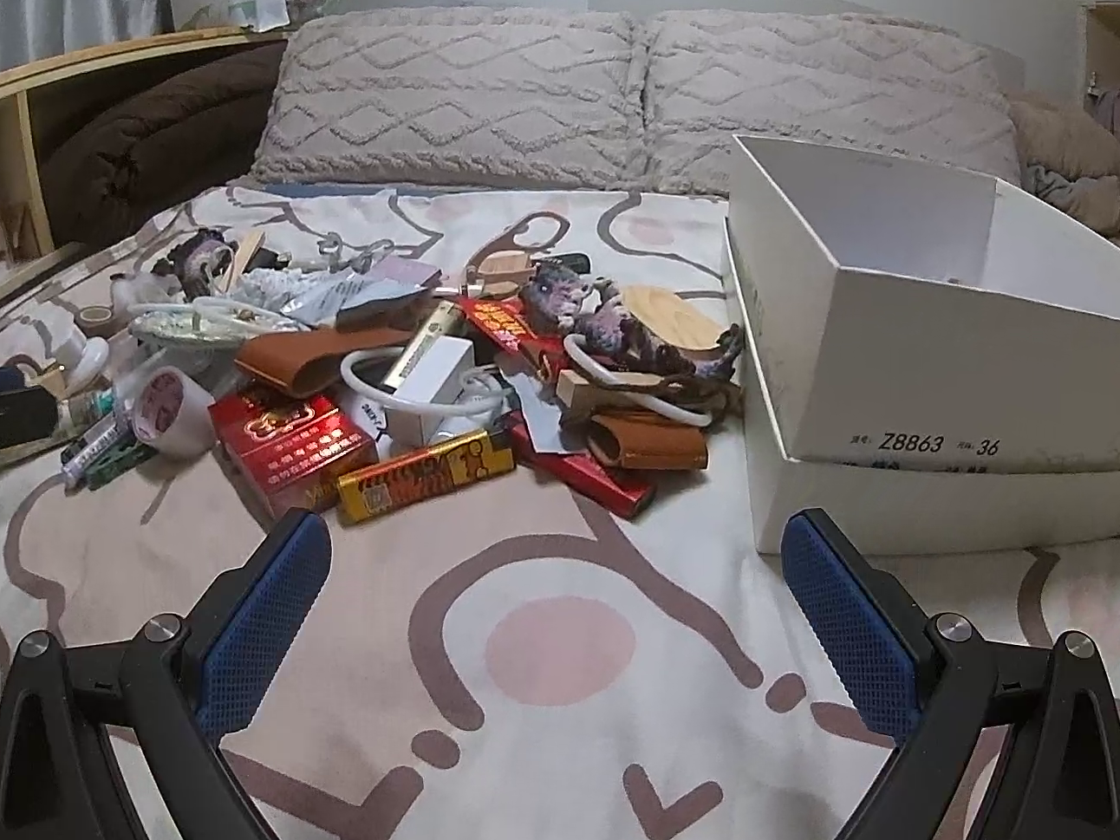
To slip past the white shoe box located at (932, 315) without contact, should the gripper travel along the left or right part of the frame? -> Left
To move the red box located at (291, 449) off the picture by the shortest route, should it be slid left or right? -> Left
